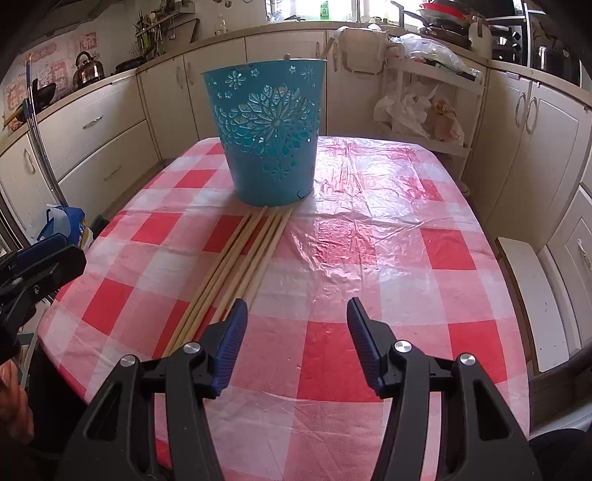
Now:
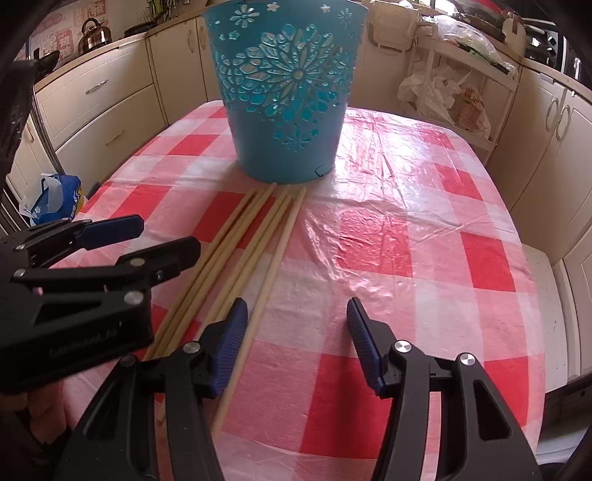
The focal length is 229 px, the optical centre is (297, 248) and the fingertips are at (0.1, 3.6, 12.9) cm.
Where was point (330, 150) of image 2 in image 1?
[307, 177]
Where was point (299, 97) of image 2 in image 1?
[278, 139]
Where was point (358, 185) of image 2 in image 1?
[332, 202]
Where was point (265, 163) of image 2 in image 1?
[257, 191]
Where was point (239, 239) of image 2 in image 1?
[241, 249]
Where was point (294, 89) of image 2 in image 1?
[275, 133]
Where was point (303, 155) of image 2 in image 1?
[286, 182]
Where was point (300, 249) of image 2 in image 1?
[288, 252]
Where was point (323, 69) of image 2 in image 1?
[294, 116]
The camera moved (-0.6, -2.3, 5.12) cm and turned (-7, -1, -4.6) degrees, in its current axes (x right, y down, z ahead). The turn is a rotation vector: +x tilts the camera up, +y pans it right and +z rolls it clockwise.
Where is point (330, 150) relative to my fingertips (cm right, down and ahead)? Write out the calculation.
Match in image 1: (307, 177)
Lens distortion: too large to triangulate
Depth by eye ≈ 18.6 cm
Right of the camera ≈ 2.9 cm
Down from the camera ≈ -8.6 cm
Offset = (right, down, depth) - fingertips = (2.9, -8.6, 18.6) - (0.1, 3.6, 12.9) = (2.8, -12.2, 5.7) cm
Is that point where the fingertips would close? no
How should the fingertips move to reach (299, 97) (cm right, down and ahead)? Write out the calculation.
Match in image 1: (278, 139)
Lens distortion: too large to triangulate
Depth by eye ≈ 13.0 cm
Right of the camera ≈ 0.1 cm
Down from the camera ≈ -10.2 cm
Offset = (right, down, depth) - fingertips = (0.1, -10.2, 13.0) - (0.1, 3.6, 12.9) = (0.0, -13.8, 0.1) cm
Is that point where the fingertips would close? no
